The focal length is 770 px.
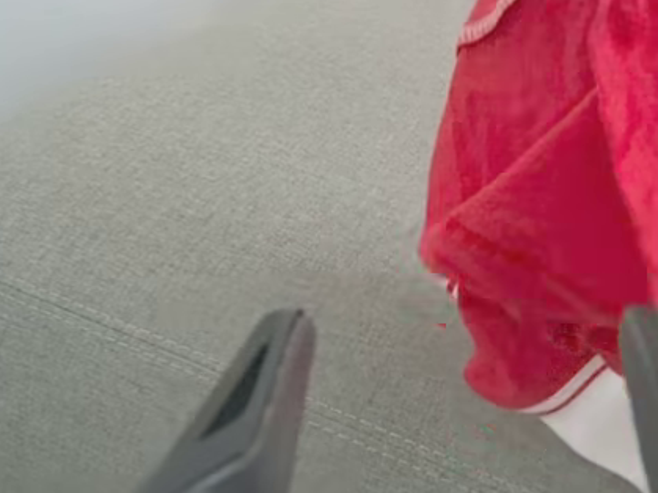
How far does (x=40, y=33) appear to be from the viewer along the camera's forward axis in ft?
2.579

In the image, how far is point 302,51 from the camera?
1.762 feet

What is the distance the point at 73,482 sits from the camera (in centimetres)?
36.8

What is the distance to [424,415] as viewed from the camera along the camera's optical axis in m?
0.319

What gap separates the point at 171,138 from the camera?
0.439 m

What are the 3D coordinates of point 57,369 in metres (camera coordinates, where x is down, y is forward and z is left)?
(0.056, 0.363, 0.120)

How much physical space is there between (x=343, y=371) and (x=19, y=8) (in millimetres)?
576

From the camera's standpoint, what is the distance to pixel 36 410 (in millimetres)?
367

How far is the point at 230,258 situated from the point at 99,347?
70 mm

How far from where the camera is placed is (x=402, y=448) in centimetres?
31.5

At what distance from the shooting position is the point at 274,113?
0.464 metres

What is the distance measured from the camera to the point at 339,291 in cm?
35.9

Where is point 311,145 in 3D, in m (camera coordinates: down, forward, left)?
(-0.057, 0.438, 0.008)

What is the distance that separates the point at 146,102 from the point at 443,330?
23.5cm

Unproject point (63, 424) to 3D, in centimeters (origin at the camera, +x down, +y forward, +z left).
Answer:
(8.1, 36.3, 11.8)
